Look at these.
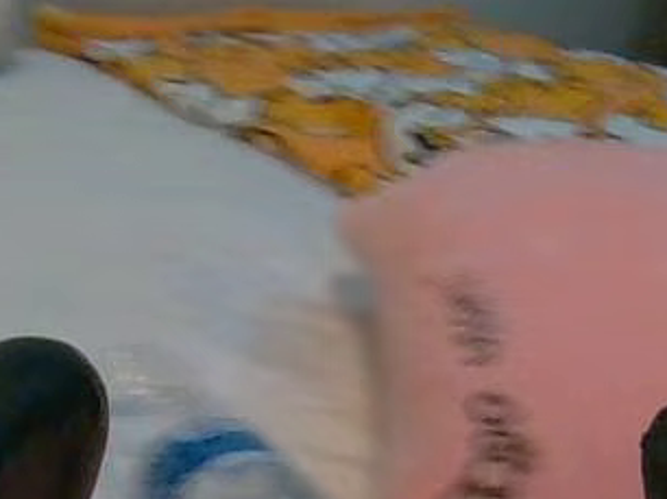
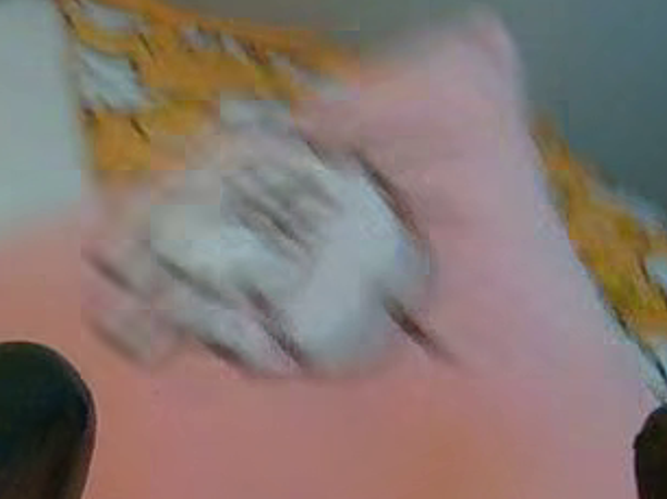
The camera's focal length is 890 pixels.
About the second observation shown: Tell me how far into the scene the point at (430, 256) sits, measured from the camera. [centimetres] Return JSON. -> {"value_cm": 21.6}
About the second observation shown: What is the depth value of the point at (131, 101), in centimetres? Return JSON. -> {"value_cm": 85.7}
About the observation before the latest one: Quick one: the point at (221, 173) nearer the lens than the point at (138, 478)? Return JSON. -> {"value": false}
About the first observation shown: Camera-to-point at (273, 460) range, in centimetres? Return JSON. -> {"value_cm": 34.8}
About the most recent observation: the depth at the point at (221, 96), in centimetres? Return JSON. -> {"value_cm": 96.4}
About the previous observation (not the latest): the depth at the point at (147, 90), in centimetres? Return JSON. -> {"value_cm": 101.6}
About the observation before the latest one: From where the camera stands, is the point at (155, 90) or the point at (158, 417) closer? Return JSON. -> {"value": "point at (158, 417)"}
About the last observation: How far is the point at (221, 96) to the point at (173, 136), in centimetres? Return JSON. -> {"value_cm": 17.7}
